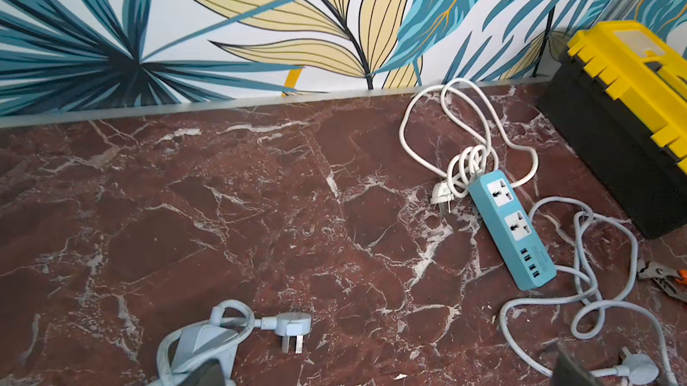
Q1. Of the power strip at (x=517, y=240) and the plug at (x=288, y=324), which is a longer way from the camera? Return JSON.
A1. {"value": "power strip"}

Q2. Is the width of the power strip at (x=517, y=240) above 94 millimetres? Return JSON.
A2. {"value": false}

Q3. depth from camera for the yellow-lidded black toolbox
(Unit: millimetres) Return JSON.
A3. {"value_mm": 503}

